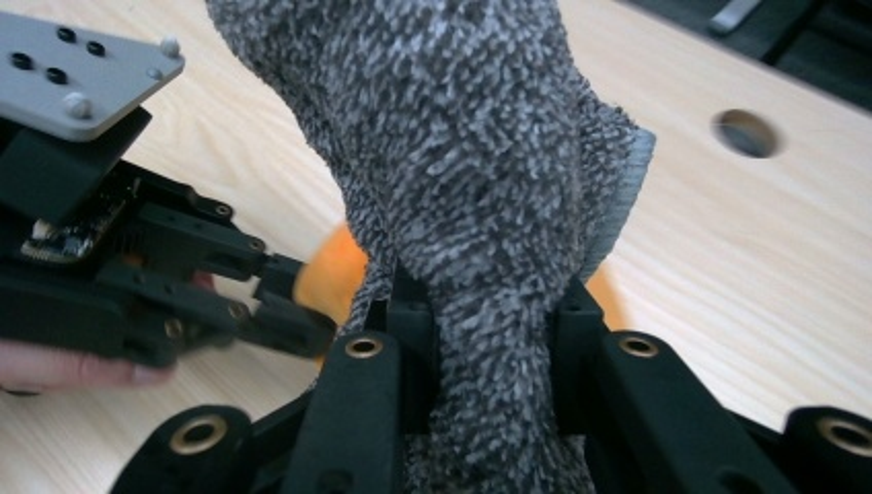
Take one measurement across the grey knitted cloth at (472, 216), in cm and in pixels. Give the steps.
Real span ≈ 6.5 cm
Edges: (370, 259), (649, 142)
Span in pixels = √((649 - 370)² + (259 - 142)²) = 303 px
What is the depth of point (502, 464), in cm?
7.3
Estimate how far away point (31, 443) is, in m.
0.215
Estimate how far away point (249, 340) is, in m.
0.173
